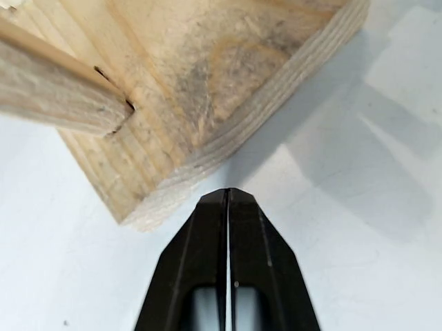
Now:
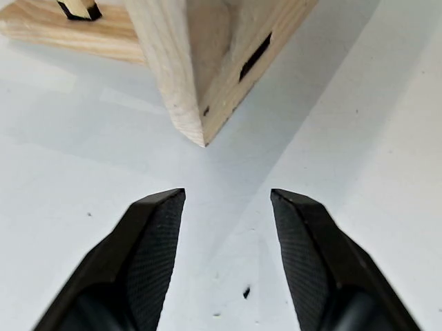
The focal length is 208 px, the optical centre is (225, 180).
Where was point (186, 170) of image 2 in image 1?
hidden
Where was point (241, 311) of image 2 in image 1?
out of view
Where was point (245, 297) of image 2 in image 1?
out of view
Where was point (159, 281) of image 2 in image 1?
on the gripper
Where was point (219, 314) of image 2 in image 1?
out of view
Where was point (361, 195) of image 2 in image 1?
out of view
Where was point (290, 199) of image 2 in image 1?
on the gripper
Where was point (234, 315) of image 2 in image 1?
out of view
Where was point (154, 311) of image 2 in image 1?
on the gripper
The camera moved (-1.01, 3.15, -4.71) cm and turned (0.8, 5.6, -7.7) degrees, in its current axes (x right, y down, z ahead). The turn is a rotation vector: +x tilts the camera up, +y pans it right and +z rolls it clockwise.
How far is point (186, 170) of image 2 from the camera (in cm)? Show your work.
Match in image 1: hidden, so can't triangulate
Depth by eye ≈ 13.7 cm
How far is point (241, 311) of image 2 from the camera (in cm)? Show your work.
Match in image 1: out of view, so can't triangulate
Depth by eye ≈ 10.7 cm
